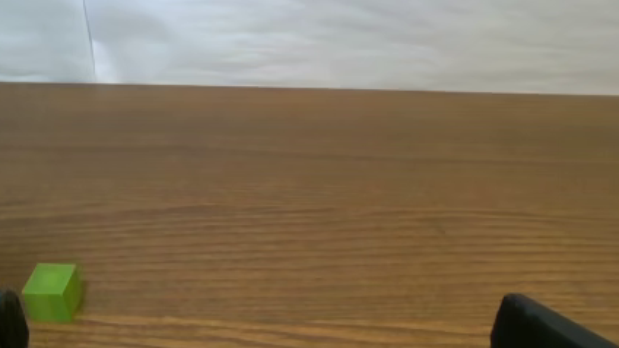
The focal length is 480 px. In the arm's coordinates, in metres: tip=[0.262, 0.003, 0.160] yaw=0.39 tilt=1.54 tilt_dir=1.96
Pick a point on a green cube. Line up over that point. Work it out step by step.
Green cube: at (51, 293)
Going straight down, the gripper lands: below the picture
Gap right in the picture ≈ -0.130 m
Gap up in the picture ≈ 0.150 m
Picture right, in the arm's axes = (cos(yaw), sin(yaw)) = (cos(0.39), sin(0.39)) = (0.925, 0.380)
Picture up, in the arm's axes = (-sin(yaw), cos(yaw)) = (-0.380, 0.925)
Move = gap right × picture right + gap up × picture up = -0.130 × (0.925, 0.380) + 0.150 × (-0.380, 0.925) = (-0.177, 0.089) m
Target = tip + move = (0.262, 0.003) + (-0.177, 0.089) = (0.085, 0.092) m
Distance to move = √((-0.177)² + 0.089²) = 0.198 m
Lined up to begin with (within 0.02 m)? 0.198 ≥ 0.02, so no
